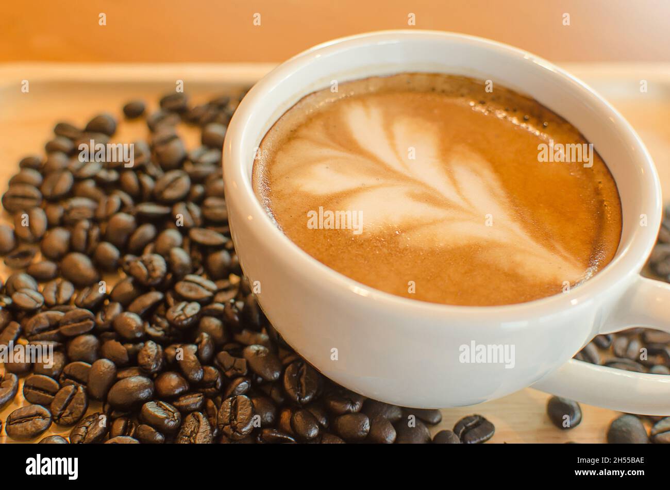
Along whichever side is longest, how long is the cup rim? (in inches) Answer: Estimated 3.8 inches.
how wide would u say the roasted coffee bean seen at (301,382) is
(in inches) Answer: About 0.3 inches across.
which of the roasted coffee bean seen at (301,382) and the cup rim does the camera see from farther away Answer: That's the roasted coffee bean.
